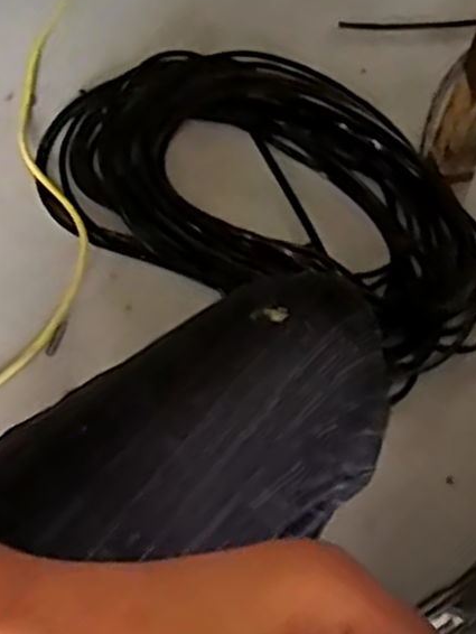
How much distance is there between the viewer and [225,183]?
1043 millimetres

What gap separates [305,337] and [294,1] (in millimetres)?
788

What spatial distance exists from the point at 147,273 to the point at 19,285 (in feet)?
0.470

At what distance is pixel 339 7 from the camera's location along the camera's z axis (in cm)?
116.6

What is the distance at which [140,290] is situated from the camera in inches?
39.72

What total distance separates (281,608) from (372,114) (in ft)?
2.993

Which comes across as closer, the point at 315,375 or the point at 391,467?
the point at 315,375

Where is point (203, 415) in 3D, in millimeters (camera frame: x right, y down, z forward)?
(-19, 54, 494)

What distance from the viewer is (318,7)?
3.833 ft

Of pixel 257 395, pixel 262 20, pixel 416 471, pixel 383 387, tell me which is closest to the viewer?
pixel 257 395

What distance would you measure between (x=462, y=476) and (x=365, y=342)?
0.457 metres

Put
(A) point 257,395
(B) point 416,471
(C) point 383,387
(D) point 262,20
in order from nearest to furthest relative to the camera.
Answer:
(A) point 257,395, (C) point 383,387, (B) point 416,471, (D) point 262,20

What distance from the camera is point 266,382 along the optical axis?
0.506 metres

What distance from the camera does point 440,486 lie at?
941 mm

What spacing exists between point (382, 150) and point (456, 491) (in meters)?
0.408

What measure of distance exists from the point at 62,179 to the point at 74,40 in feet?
0.679

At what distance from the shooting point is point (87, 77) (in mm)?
1107

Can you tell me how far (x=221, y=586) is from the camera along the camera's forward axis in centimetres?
23.4

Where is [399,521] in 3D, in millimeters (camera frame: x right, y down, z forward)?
(174, 216, 942)

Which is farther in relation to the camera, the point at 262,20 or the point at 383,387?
the point at 262,20

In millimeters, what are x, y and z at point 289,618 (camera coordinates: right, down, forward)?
(14, 76, 228)

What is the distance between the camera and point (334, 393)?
1.740 feet
